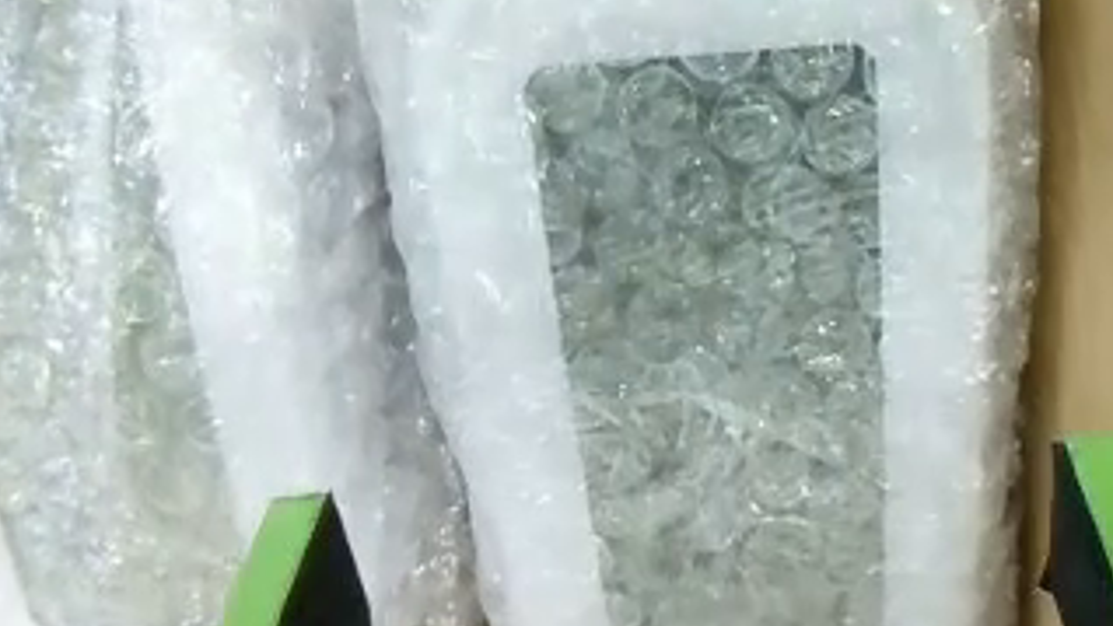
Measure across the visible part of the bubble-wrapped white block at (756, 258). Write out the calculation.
True span ≈ 7.7 cm
Edges: (407, 258), (1030, 258)
Span in pixels = 1030 − 407 = 623 px
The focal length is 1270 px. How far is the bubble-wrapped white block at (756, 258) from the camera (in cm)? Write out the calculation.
Distance from the camera = focal length × true span ÷ span in pixels = 1270 × 7.7 ÷ 623 = 15.7 cm
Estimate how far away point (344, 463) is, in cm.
16.5
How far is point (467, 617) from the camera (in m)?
0.186
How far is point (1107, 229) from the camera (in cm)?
13.9
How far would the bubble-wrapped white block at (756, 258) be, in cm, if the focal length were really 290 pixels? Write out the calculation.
Distance from the camera = focal length × true span ÷ span in pixels = 290 × 7.7 ÷ 623 = 3.6 cm
